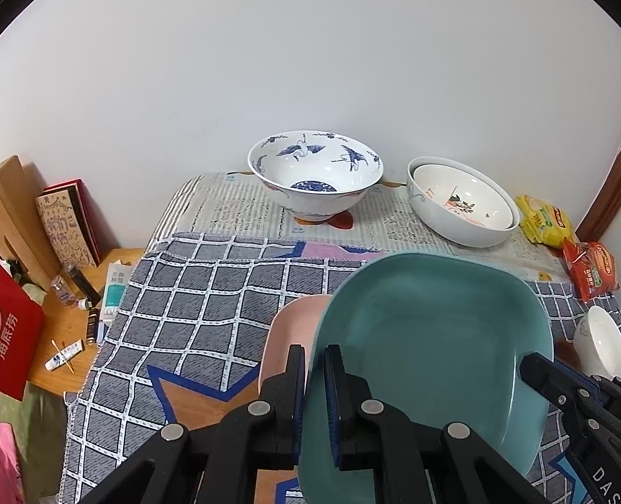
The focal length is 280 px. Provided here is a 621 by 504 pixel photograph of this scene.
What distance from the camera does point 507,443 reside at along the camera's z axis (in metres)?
0.100

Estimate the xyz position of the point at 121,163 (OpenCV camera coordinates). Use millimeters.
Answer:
(-371, -186, 444)

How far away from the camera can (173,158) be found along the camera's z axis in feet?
1.480

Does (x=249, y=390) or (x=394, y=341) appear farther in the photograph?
(x=249, y=390)

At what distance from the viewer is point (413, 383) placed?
128mm

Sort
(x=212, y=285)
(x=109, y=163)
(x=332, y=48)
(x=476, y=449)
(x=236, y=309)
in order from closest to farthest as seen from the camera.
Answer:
(x=476, y=449) → (x=236, y=309) → (x=212, y=285) → (x=332, y=48) → (x=109, y=163)

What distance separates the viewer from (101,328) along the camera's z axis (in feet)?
1.342

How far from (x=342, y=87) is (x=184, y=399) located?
1.470 ft

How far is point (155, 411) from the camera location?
7.18 inches

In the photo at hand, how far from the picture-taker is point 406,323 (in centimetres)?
14.0

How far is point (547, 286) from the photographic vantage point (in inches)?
12.97

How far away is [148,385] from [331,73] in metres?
0.455

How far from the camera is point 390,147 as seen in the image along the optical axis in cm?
44.9

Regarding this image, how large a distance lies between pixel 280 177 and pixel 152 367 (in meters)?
0.317

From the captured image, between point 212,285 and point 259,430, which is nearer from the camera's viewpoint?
point 259,430

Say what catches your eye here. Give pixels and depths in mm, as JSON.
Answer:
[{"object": "pink plate", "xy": [292, 326], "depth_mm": 256}, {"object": "teal plate", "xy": [431, 352], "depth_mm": 135}, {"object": "checked cloth", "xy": [190, 292], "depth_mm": 286}]

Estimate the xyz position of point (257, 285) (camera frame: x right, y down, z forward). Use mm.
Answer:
(-55, 34, 287)

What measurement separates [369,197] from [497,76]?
0.330 m
